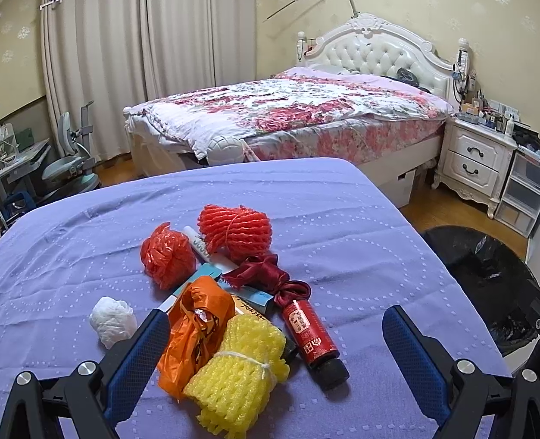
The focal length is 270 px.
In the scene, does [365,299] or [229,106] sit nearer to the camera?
[365,299]

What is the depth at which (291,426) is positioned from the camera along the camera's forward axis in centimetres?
13.1

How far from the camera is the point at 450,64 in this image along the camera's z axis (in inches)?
57.03

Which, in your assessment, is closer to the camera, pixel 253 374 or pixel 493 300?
pixel 253 374

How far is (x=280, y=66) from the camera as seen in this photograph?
303.8cm

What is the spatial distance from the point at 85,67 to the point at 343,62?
8.476ft

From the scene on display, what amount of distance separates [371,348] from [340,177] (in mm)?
295

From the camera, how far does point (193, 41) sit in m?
2.381

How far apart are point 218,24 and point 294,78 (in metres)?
1.294

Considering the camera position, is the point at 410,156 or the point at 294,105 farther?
the point at 410,156

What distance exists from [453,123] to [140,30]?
2921mm

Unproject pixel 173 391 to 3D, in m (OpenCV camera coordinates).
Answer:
(-0.053, 0.092, 0.114)

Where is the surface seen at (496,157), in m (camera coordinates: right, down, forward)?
(1.439, -0.433, 1.198)

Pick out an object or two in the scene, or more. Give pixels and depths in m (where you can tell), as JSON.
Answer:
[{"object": "white wad", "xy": [113, 322], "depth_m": 0.172}, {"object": "red bottle", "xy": [311, 333], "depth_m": 0.169}, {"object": "yellow net", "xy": [240, 380]}, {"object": "red net", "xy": [235, 229]}, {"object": "purple worktop", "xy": [358, 225], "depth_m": 0.304}]

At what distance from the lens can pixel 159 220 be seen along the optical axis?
1.124 ft

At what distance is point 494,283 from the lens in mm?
359

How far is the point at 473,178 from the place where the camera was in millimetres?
1385

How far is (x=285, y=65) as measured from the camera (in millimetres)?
2972
